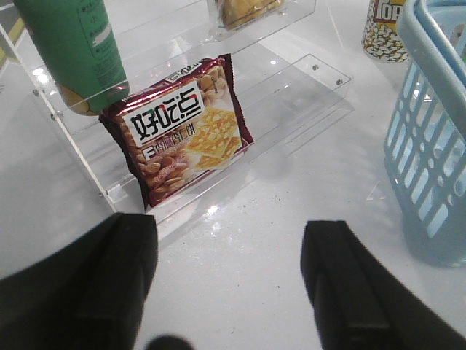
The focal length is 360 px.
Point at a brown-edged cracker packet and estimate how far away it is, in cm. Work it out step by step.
Pixel: (178, 130)
Edges: (126, 159), (236, 100)
Span in the image = √((236 − 126)² + (159 − 100)²) = 125 px
Physical span ≈ 13.4 cm
Distance = focal length × physical span ÷ span in the image = 360 × 13.4 ÷ 125 = 38.6 cm
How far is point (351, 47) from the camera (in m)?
0.586
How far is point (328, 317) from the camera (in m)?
0.084
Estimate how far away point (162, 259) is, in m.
0.365
